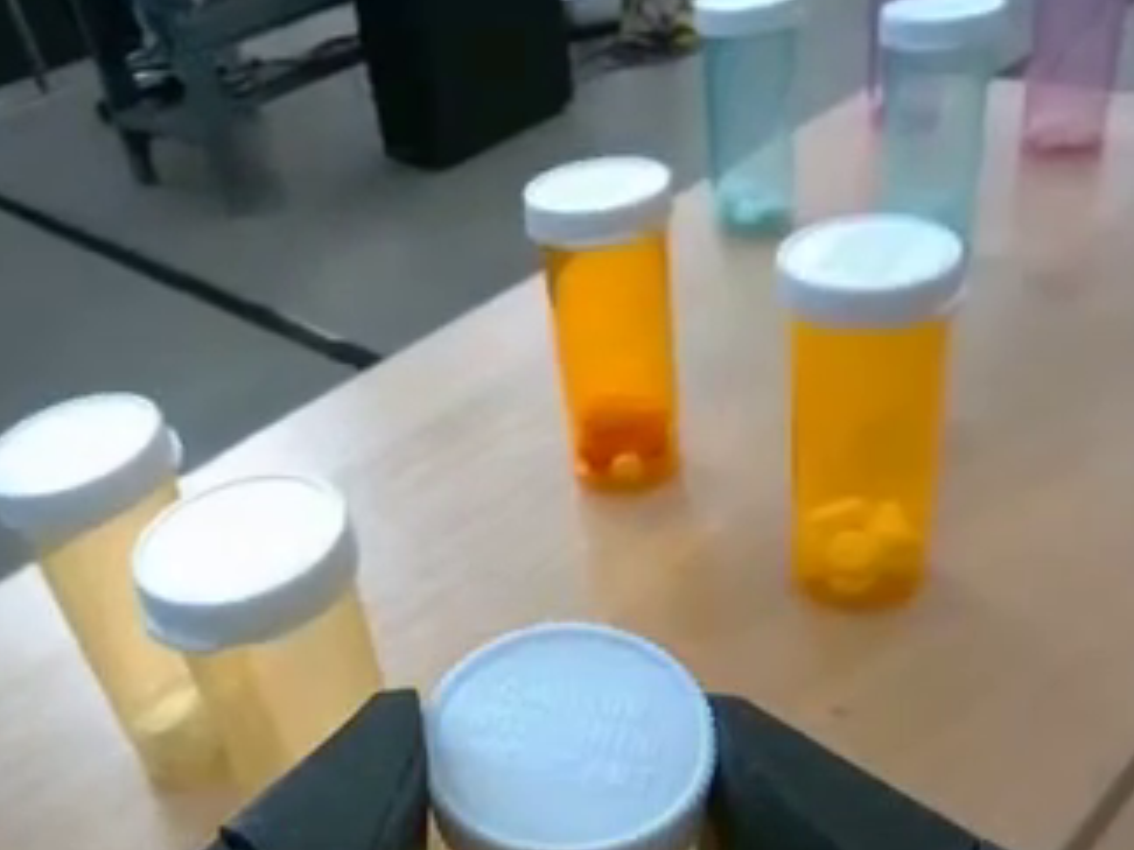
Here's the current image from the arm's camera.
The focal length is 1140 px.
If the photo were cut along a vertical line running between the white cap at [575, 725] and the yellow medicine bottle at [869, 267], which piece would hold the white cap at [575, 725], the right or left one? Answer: left
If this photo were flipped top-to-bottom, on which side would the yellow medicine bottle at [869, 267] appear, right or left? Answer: right
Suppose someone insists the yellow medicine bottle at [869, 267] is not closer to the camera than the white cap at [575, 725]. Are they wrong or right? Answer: right
